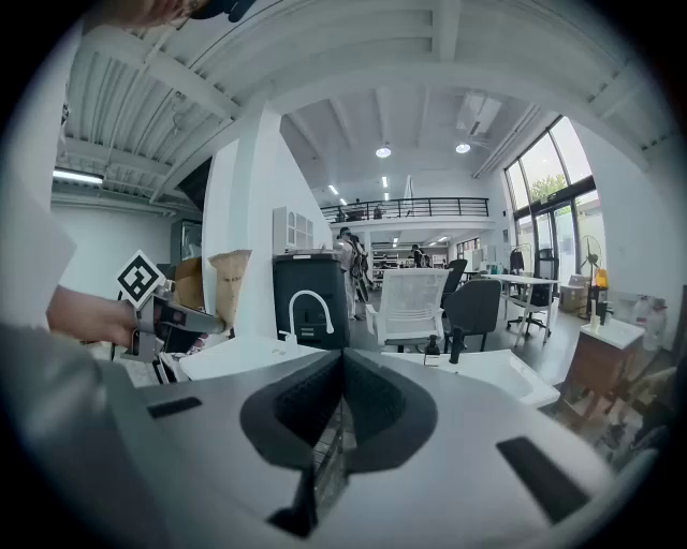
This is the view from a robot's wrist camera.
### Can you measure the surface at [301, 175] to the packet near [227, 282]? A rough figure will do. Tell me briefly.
About 12 feet.

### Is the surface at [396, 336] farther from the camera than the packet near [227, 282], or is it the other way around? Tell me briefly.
The more distant is the surface at [396, 336].

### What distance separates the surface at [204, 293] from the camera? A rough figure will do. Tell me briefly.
The surface at [204, 293] sits about 4 feet away.

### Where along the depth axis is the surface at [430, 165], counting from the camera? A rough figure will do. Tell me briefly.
The surface at [430, 165] sits about 16 feet away.

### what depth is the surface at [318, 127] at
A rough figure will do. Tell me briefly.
14 feet.

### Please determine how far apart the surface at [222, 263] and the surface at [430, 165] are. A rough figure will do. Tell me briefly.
Just about 23 feet.

